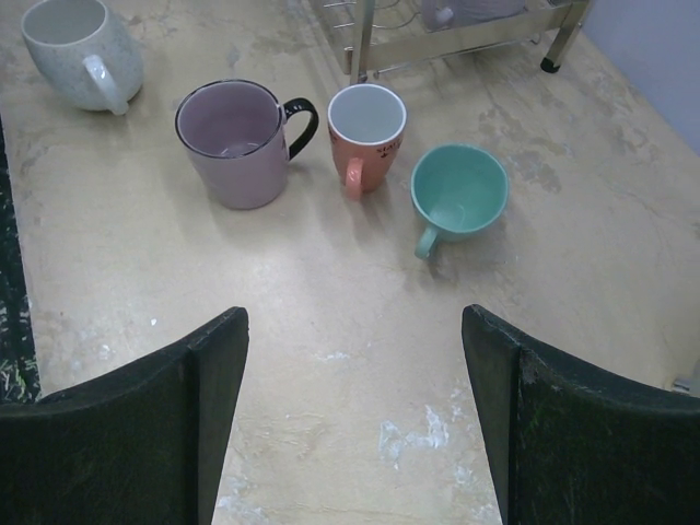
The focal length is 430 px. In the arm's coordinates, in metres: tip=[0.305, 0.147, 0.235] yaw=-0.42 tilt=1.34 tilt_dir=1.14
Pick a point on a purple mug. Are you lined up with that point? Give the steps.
Purple mug: at (230, 123)
Where the gripper would land, going straight down: (344, 405)
Offset right in the image ≈ -0.112 m
Offset up in the image ≈ 0.251 m
Image right, in the arm's axes = (cos(yaw), sin(yaw)) = (cos(-0.42), sin(-0.42)) = (0.913, -0.408)
Image up, in the arm's axes = (-sin(yaw), cos(yaw)) = (0.408, 0.913)
Move = offset right × image right + offset up × image up = -0.112 × (0.913, -0.408) + 0.251 × (0.408, 0.913) = (0.000, 0.275) m
Goal = tip + move = (0.305, 0.147) + (0.000, 0.275) = (0.305, 0.422) m
Length of the move = √(0.000² + 0.275²) = 0.275 m
Lined up (within 0.02 m)? 0.275 ≥ 0.02, so no
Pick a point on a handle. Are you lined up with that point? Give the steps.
Handle: at (423, 248)
Where the gripper would land, going straight down: (344, 405)
Offset right in the image ≈ 0.065 m
Offset up in the image ≈ 0.121 m
Image right, in the arm's axes = (cos(yaw), sin(yaw)) = (cos(-0.42), sin(-0.42)) = (0.913, -0.408)
Image up, in the arm's axes = (-sin(yaw), cos(yaw)) = (0.408, 0.913)
Move = offset right × image right + offset up × image up = 0.065 × (0.913, -0.408) + 0.121 × (0.408, 0.913) = (0.109, 0.084) m
Goal = tip + move = (0.305, 0.147) + (0.109, 0.084) = (0.414, 0.231) m
Length of the move = √(0.109² + 0.084²) = 0.138 m
Lined up (within 0.02 m)? 0.138 ≥ 0.02, so no
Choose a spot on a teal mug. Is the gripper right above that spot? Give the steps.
Teal mug: at (457, 183)
Where the gripper would land, going straight down: (344, 405)
Offset right in the image ≈ 0.108 m
Offset up in the image ≈ 0.206 m
Image right, in the arm's axes = (cos(yaw), sin(yaw)) = (cos(-0.42), sin(-0.42)) = (0.913, -0.408)
Image up, in the arm's axes = (-sin(yaw), cos(yaw)) = (0.408, 0.913)
Move = offset right × image right + offset up × image up = 0.108 × (0.913, -0.408) + 0.206 × (0.408, 0.913) = (0.183, 0.144) m
Goal = tip + move = (0.305, 0.147) + (0.183, 0.144) = (0.488, 0.291) m
Length of the move = √(0.183² + 0.144²) = 0.233 m
Lined up (within 0.02 m)? 0.233 ≥ 0.02, so no
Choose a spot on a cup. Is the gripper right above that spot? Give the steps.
Cup: at (83, 51)
Where the gripper would land, going straight down: (344, 405)
Offset right in the image ≈ -0.247 m
Offset up in the image ≈ 0.301 m
Image right, in the arm's axes = (cos(yaw), sin(yaw)) = (cos(-0.42), sin(-0.42)) = (0.913, -0.408)
Image up, in the arm's axes = (-sin(yaw), cos(yaw)) = (0.408, 0.913)
Move = offset right × image right + offset up × image up = -0.247 × (0.913, -0.408) + 0.301 × (0.408, 0.913) = (-0.103, 0.376) m
Goal = tip + move = (0.305, 0.147) + (-0.103, 0.376) = (0.202, 0.523) m
Length of the move = √((-0.103)² + 0.376²) = 0.390 m
Lined up (within 0.02 m)? 0.390 ≥ 0.02, so no
